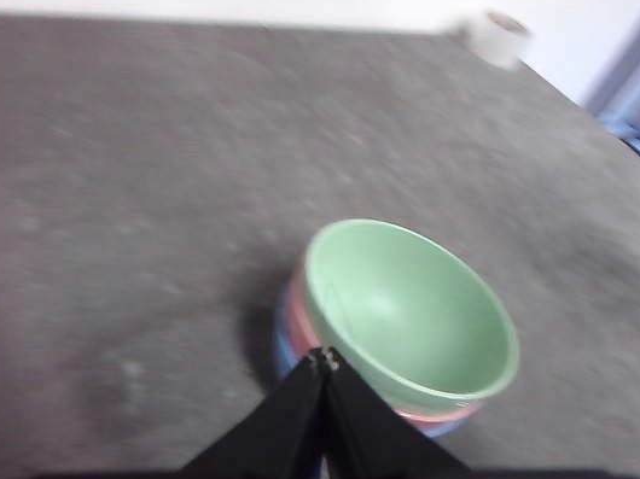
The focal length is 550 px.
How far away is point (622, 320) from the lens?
60.3 cm

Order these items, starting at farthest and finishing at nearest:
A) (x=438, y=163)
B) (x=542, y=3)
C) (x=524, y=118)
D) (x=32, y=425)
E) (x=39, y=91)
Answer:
(x=542, y=3) > (x=524, y=118) > (x=438, y=163) > (x=39, y=91) > (x=32, y=425)

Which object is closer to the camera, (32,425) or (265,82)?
(32,425)

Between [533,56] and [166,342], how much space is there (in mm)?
1107

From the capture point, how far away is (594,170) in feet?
2.802

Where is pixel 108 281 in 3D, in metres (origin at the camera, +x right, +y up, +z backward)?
(-0.165, -0.033, -0.429)

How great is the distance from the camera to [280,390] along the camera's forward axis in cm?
10.5

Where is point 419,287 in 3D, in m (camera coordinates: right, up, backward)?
(0.078, -0.038, -0.426)

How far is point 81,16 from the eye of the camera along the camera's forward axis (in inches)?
26.95

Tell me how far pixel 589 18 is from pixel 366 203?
92.1cm

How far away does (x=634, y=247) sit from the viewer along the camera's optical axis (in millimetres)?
727

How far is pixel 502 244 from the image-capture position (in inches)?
25.03

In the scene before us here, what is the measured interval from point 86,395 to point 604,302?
54.0cm

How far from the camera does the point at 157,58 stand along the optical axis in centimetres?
68.5

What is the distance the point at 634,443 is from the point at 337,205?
1.167 ft

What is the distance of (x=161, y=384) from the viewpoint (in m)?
0.381

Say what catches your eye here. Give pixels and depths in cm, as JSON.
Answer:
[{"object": "white roll", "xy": [496, 35], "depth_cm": 103.5}]

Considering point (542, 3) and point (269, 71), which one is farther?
point (542, 3)
